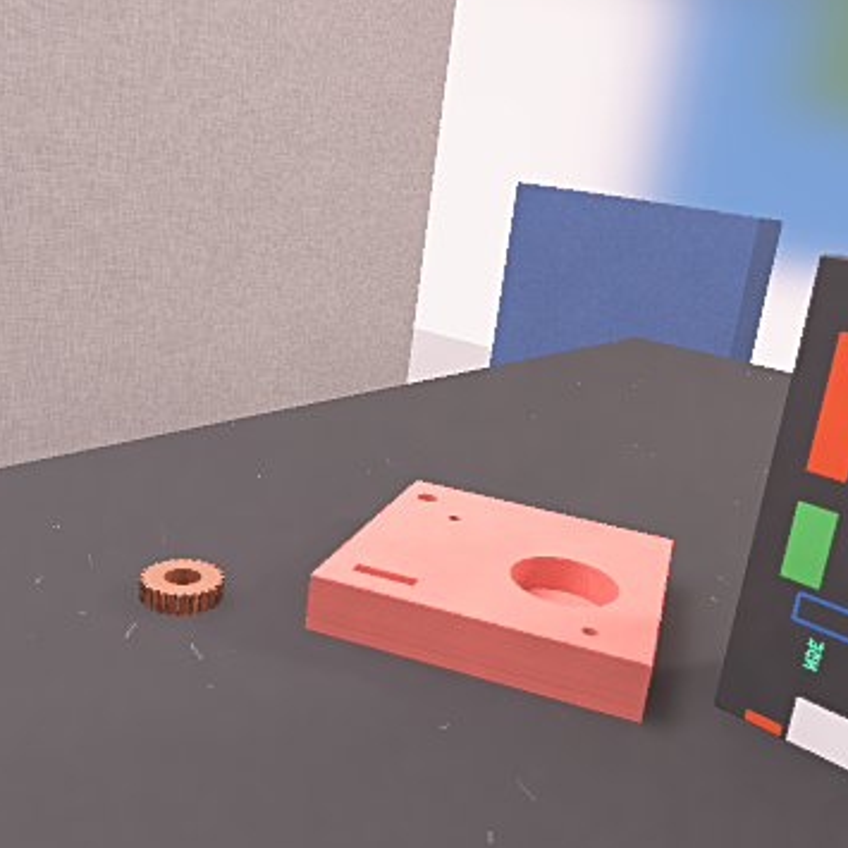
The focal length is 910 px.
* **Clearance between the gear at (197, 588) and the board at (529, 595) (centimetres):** 3.1cm
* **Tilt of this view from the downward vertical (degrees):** 74°
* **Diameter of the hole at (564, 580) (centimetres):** 3.8cm
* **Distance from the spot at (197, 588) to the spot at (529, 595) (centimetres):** 10.6cm
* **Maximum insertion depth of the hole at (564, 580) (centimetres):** 1.3cm
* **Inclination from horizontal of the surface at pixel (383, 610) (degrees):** 90°
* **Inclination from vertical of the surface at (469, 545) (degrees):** 90°
